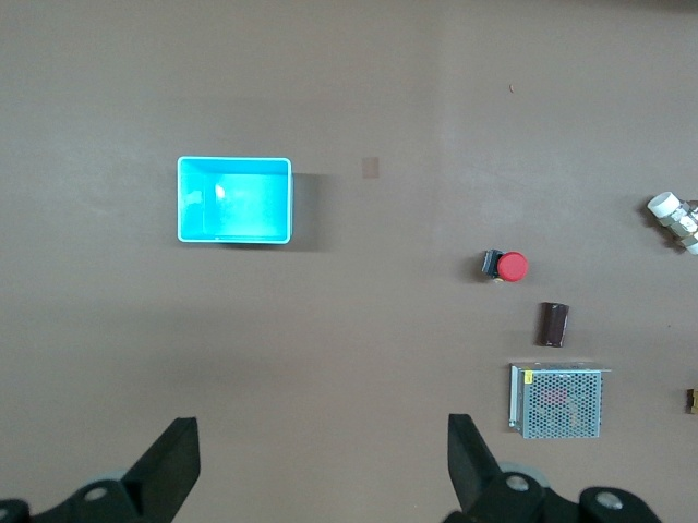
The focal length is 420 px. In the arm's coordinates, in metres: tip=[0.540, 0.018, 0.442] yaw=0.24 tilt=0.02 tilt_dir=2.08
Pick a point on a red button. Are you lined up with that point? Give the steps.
Red button: pixel (513, 266)
Spot straight below the gripper: (347, 288)
Error right in the picture: about 0.213 m
Error up in the picture: about 0.033 m
Picture right, in the arm's axes = (cos(yaw), sin(yaw)) = (cos(0.24), sin(0.24)) = (0.971, 0.238)
Picture up, in the arm's axes = (-sin(yaw), cos(yaw)) = (-0.238, 0.971)
Move = error right * picture right + error up * picture up = 0.213 * (0.971, 0.238) + 0.033 * (-0.238, 0.971) = (0.199, 0.083) m
New position = tip + move = (0.540, 0.018) + (0.199, 0.083) = (0.739, 0.101) m
Distance to move = sqrt(0.199^2 + 0.083^2) = 0.216 m
Lined up (within 0.02 m)? 0.216 >= 0.02, so no
